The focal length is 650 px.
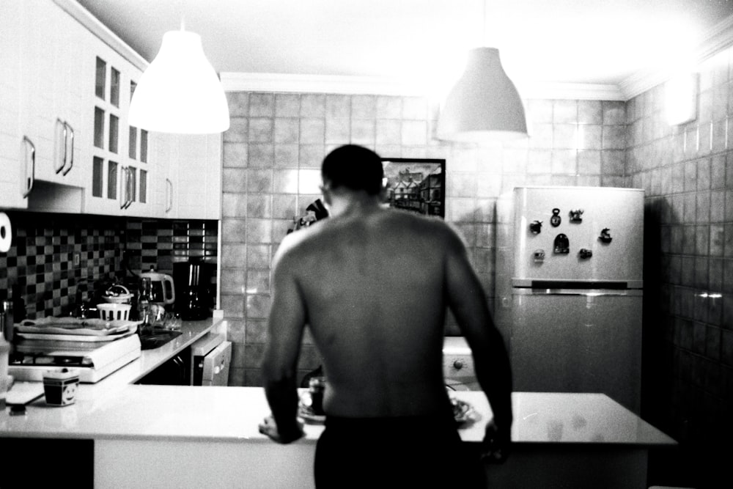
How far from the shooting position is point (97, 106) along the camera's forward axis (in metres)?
2.95

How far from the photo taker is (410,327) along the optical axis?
1444 millimetres

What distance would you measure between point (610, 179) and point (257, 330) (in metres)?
2.55

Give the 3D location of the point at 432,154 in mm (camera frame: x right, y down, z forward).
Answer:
(438, -596, 4312)

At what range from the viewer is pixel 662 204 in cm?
377

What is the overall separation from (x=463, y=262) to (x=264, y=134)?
3058 mm

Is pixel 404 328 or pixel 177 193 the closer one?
pixel 404 328

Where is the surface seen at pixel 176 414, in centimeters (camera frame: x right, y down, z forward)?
(-59, 53, 202)

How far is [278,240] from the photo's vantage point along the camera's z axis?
14.2ft

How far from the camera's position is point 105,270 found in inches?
160

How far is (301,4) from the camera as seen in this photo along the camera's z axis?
2.92 m

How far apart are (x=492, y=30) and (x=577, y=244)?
1.27 m

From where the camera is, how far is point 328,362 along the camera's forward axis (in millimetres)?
1493

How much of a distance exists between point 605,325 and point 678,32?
1.57 meters

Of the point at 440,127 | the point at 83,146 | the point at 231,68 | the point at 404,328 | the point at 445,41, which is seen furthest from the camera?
the point at 231,68

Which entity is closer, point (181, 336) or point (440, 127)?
point (440, 127)

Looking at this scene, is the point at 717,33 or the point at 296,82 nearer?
the point at 717,33

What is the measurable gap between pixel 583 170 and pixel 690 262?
1083mm

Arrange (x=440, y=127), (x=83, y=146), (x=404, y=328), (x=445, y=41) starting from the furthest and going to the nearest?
(x=445, y=41) > (x=83, y=146) > (x=440, y=127) > (x=404, y=328)

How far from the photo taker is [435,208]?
4.29 meters

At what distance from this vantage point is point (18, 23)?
2.18 m

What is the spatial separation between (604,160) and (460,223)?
1.05 meters

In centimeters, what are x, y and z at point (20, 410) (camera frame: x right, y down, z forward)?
(-109, 52, 206)
